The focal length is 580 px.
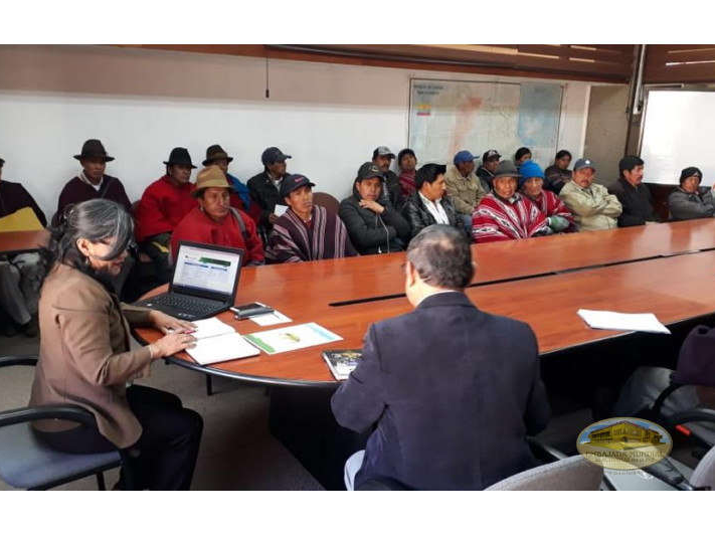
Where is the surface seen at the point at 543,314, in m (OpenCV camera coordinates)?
(0.75, 0.19, 2.34)

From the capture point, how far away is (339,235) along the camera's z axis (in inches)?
140

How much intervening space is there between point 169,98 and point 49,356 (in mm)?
3713

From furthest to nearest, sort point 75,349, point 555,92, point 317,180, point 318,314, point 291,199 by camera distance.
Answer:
point 555,92, point 317,180, point 291,199, point 318,314, point 75,349

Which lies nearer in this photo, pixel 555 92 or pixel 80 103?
pixel 80 103

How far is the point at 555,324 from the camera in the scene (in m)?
2.22

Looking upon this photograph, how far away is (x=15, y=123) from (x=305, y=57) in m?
2.45

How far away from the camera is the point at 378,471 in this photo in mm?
1489

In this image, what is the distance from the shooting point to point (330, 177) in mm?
5914

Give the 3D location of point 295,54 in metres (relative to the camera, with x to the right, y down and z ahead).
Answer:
(-0.56, -1.93, 5.21)

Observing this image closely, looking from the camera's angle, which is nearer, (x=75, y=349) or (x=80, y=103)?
(x=75, y=349)

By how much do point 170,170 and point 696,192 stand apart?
16.6 feet

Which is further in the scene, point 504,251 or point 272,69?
point 272,69

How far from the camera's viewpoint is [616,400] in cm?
264

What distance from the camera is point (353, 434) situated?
2.13m

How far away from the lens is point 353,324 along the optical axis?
216 cm

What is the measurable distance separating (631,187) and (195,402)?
478 centimetres

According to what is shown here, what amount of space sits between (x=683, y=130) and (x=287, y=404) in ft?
22.1

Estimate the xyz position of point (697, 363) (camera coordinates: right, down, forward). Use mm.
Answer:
(1189, 334, 2046)

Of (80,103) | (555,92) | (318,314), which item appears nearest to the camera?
(318,314)

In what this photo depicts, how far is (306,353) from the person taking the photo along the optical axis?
1.87 m

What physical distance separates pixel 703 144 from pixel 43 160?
7.12 metres

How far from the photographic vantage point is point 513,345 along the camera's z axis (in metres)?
1.39
